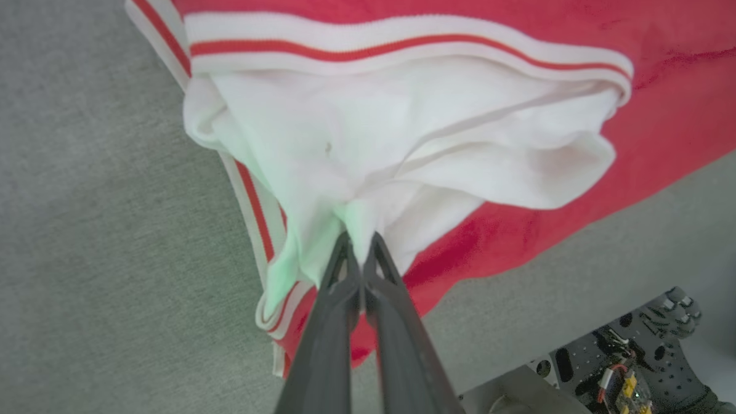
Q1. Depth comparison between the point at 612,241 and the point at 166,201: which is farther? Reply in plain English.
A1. As for the point at 612,241 and the point at 166,201, the farther away is the point at 612,241.

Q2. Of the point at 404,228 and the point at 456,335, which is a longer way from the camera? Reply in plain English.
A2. Ranking the point at 404,228 and the point at 456,335 by depth, the farther comes out as the point at 456,335.

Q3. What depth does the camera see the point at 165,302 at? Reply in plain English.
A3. Looking through the camera, the point at 165,302 is about 14.5 centimetres away.

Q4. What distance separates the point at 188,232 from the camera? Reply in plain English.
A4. The point at 188,232 sits 14.1 centimetres from the camera.

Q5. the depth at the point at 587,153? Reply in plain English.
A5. The point at 587,153 is at a depth of 13.8 centimetres.

